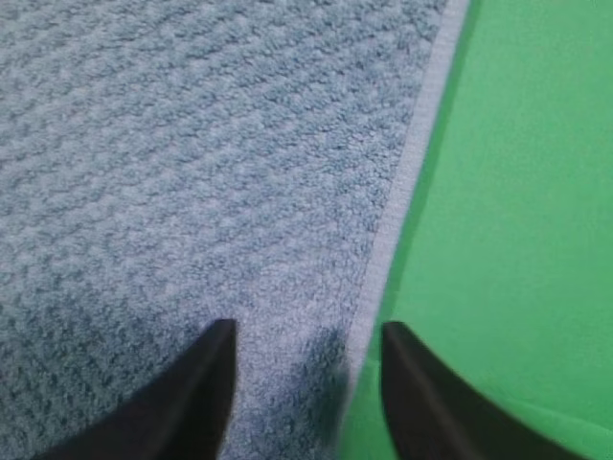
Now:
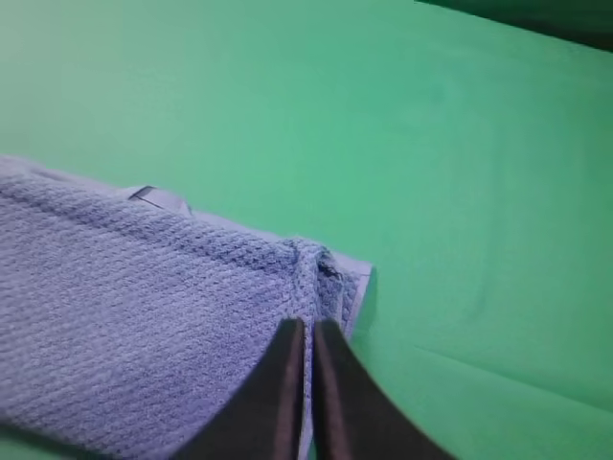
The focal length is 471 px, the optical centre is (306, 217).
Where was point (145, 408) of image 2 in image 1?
out of view
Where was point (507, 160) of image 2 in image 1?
out of view
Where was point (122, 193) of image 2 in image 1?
out of view
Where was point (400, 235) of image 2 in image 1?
[499, 132]
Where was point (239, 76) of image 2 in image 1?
out of view
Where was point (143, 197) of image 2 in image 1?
out of view
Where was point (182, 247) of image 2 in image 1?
out of view
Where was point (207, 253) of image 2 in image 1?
out of view
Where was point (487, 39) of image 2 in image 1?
out of view
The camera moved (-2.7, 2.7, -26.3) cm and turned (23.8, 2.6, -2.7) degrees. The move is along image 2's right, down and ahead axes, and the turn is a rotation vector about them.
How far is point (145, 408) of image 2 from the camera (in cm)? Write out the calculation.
In image 1: out of view, so can't triangulate
Depth: about 34.7 cm
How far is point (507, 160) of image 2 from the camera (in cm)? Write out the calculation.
In image 1: out of view, so can't triangulate
Depth: about 44.9 cm
